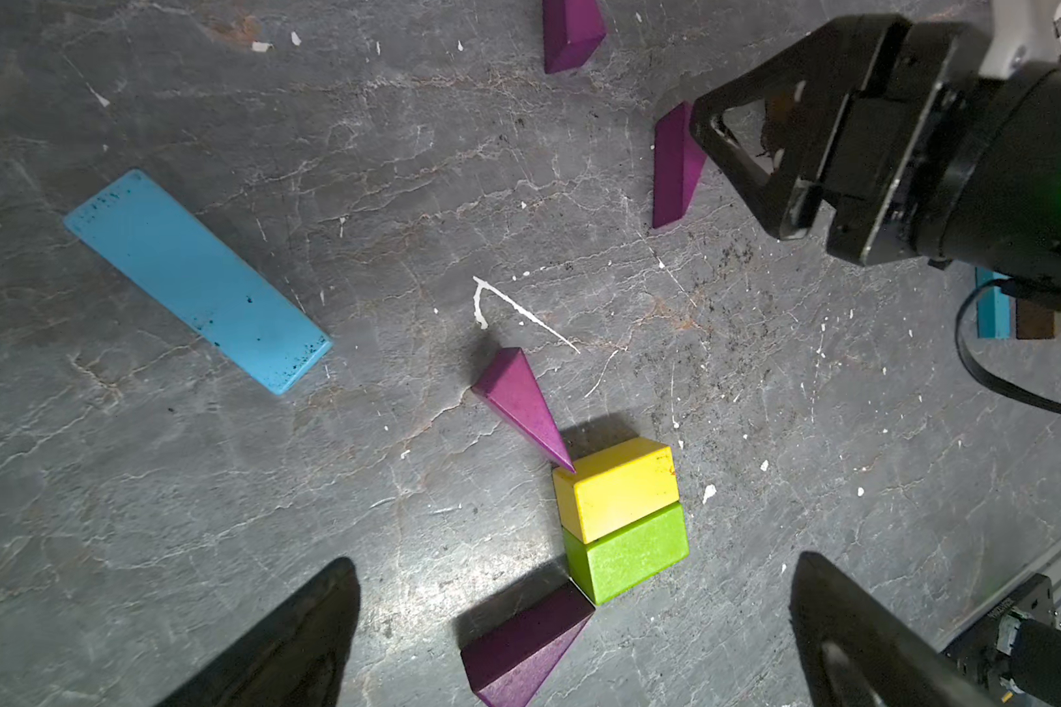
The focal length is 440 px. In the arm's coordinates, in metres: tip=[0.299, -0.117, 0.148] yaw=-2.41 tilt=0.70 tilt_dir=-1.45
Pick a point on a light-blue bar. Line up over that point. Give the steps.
Light-blue bar: at (135, 227)
Going straight down, the gripper lands at: (458, 469)
Error right in the image ≈ -0.118 m
Error up in the image ≈ 0.092 m
Image right, in the arm's axes = (cos(yaw), sin(yaw)) = (cos(-2.41), sin(-2.41)) = (-0.744, -0.668)
Image up, in the arm's axes = (-sin(yaw), cos(yaw)) = (0.668, -0.744)
Move = error right × image right + error up × image up = -0.118 × (-0.744, -0.668) + 0.092 × (0.668, -0.744) = (0.149, 0.010) m
Goal = tip + move = (0.299, -0.117) + (0.149, 0.010) = (0.448, -0.107) m
Distance to move = √(0.149² + 0.010²) = 0.149 m
Lined up to begin with (within 0.02 m)? 0.149 ≥ 0.02, so no
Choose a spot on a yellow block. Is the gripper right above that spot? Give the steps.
Yellow block: at (622, 484)
Going straight down, the gripper lands at: (458, 469)
Error right in the image ≈ 0.076 m
Error up in the image ≈ -0.008 m
Image right, in the arm's axes = (cos(yaw), sin(yaw)) = (cos(-2.41), sin(-2.41)) = (-0.744, -0.668)
Image up, in the arm's axes = (-sin(yaw), cos(yaw)) = (0.668, -0.744)
Move = error right × image right + error up × image up = 0.076 × (-0.744, -0.668) + (-0.008) × (0.668, -0.744) = (-0.062, -0.045) m
Goal = tip + move = (0.299, -0.117) + (-0.062, -0.045) = (0.237, -0.162) m
Distance to move = √((-0.062)² + (-0.045)²) = 0.077 m
Lined up (within 0.02 m)? 0.077 ≥ 0.02, so no
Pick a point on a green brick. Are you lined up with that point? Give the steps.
Green brick: at (609, 565)
Going straight down, the gripper lands at: (458, 469)
Error right in the image ≈ 0.070 m
Error up in the image ≈ -0.045 m
Image right, in the arm's axes = (cos(yaw), sin(yaw)) = (cos(-2.41), sin(-2.41)) = (-0.744, -0.668)
Image up, in the arm's axes = (-sin(yaw), cos(yaw)) = (0.668, -0.744)
Move = error right × image right + error up × image up = 0.070 × (-0.744, -0.668) + (-0.045) × (0.668, -0.744) = (-0.082, -0.013) m
Goal = tip + move = (0.299, -0.117) + (-0.082, -0.013) = (0.217, -0.130) m
Distance to move = √((-0.082)² + (-0.013)²) = 0.083 m
Lined up (within 0.02 m)? 0.083 ≥ 0.02, so no
